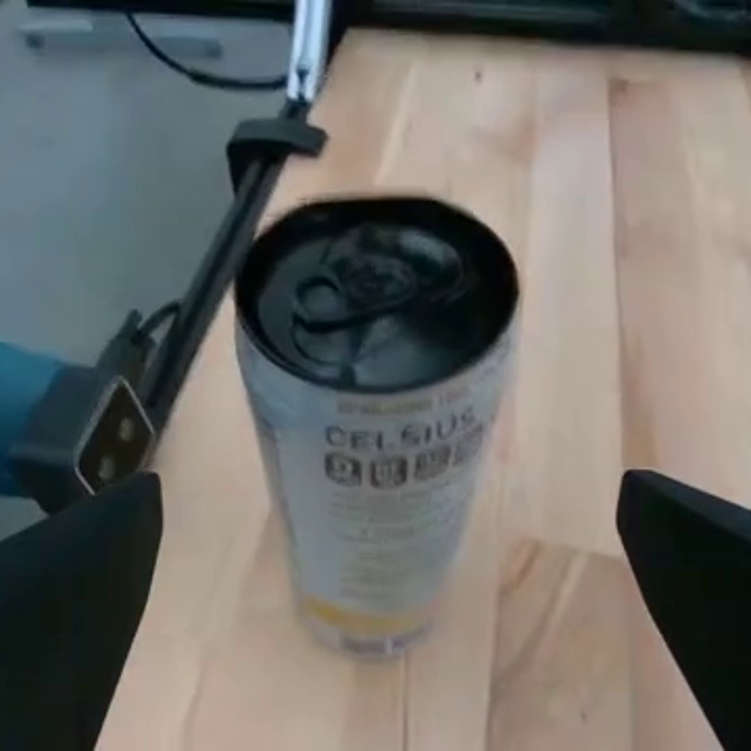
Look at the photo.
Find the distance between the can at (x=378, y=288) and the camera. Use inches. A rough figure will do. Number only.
5
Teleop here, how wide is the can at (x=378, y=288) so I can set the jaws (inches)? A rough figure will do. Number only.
2
